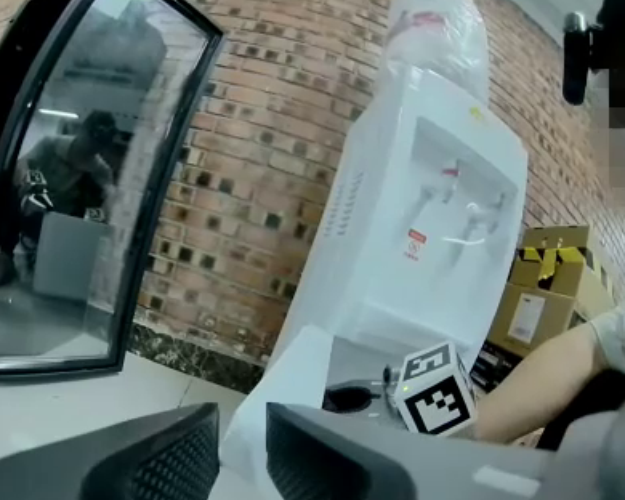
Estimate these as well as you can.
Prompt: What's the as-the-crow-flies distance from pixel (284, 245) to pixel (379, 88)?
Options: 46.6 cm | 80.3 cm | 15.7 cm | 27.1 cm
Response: 46.6 cm

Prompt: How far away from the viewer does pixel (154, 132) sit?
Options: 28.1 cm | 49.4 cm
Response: 49.4 cm

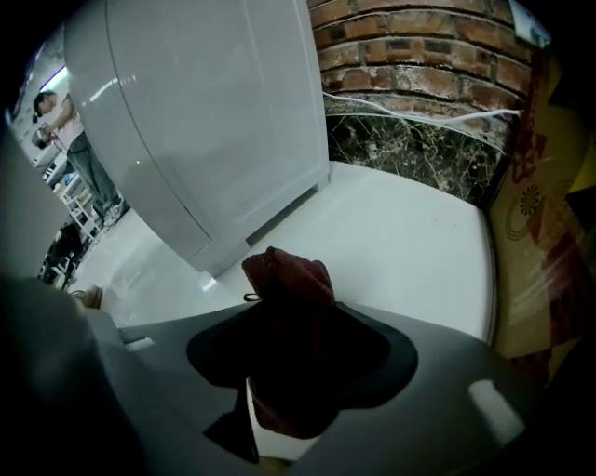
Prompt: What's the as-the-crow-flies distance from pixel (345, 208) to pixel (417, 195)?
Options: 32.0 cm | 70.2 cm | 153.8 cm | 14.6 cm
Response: 14.6 cm

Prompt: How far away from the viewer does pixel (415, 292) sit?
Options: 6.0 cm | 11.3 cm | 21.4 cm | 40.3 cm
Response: 11.3 cm

